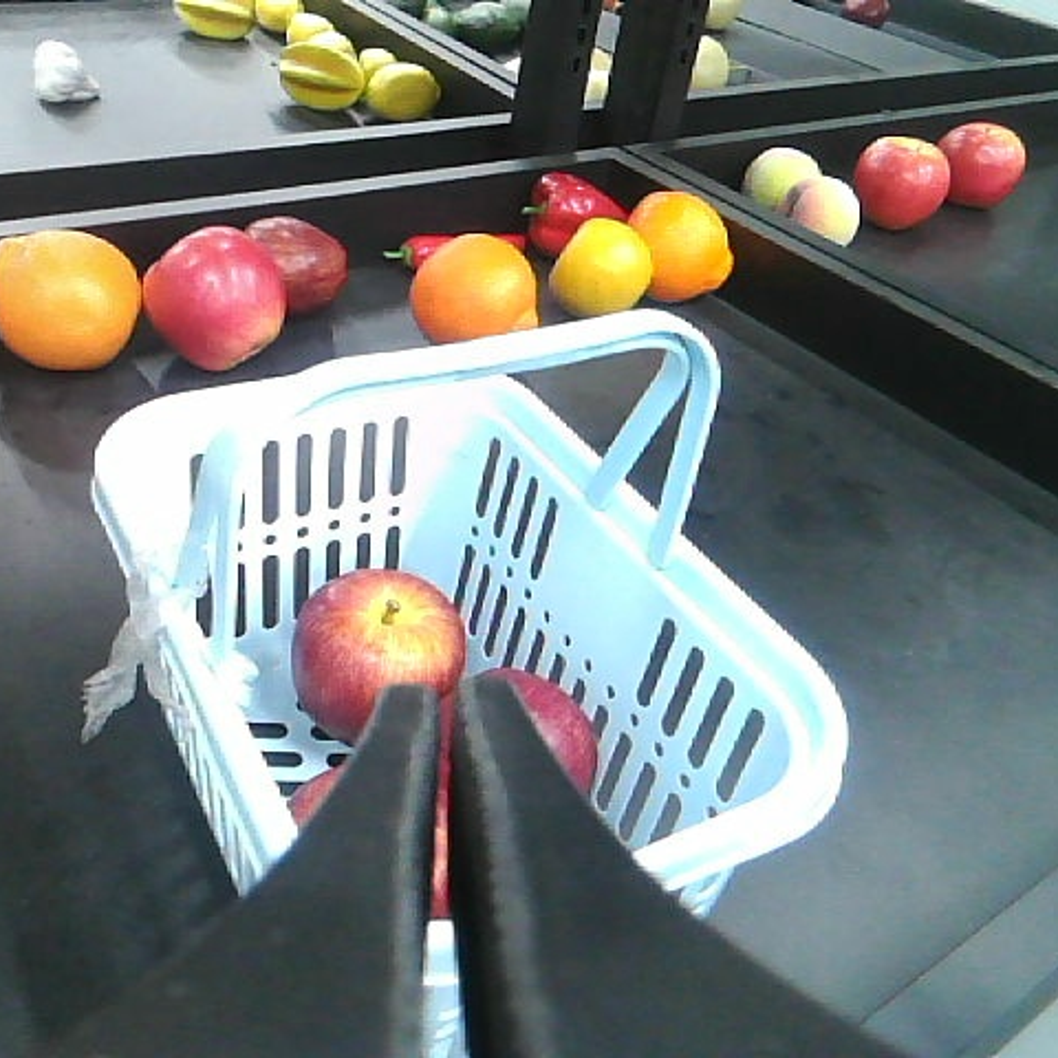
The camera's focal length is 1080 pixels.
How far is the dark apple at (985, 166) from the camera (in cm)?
115.6
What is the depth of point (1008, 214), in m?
1.228
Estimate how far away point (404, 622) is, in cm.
48.3
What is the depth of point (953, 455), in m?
0.785
